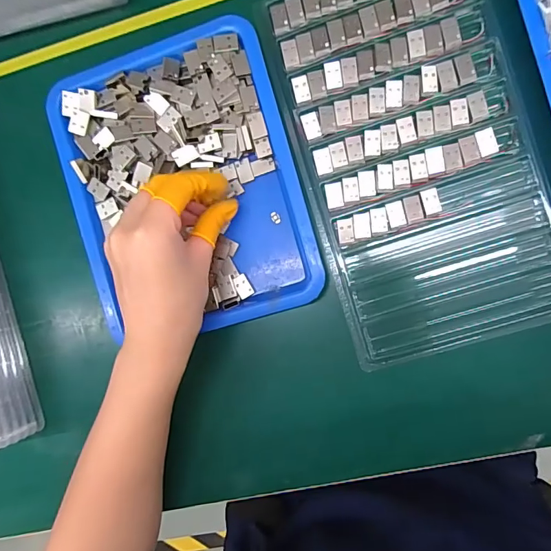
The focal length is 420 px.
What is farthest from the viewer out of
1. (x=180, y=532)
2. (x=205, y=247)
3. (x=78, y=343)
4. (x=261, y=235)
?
(x=180, y=532)

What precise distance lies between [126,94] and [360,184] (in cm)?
19.2

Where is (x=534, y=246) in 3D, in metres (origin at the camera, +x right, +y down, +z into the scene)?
(0.188, -0.021, 0.292)

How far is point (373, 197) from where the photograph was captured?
312mm

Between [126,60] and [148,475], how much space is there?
0.319 m

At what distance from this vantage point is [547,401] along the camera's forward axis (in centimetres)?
29.0

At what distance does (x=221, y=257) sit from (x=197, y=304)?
0.060 metres

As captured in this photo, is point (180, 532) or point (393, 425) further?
point (180, 532)

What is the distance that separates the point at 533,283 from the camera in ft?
0.965

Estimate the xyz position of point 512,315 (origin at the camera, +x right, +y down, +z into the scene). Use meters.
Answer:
(0.178, 0.030, 0.301)

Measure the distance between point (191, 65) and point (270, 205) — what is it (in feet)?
0.383

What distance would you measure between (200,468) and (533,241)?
1.038 ft

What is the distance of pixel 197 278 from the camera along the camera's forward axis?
0.279m

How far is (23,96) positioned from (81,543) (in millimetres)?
369

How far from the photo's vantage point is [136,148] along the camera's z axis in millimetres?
332

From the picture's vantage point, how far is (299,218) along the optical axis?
0.997ft

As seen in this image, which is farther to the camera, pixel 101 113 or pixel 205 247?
pixel 101 113

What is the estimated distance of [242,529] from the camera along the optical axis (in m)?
0.439

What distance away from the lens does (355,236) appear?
31.4 centimetres

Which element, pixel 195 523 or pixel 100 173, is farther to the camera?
pixel 195 523

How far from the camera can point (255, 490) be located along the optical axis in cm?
33.6

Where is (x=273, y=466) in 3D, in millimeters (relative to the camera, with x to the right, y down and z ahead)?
(-1, 157, 337)

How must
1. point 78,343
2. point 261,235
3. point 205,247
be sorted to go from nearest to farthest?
point 205,247 < point 261,235 < point 78,343
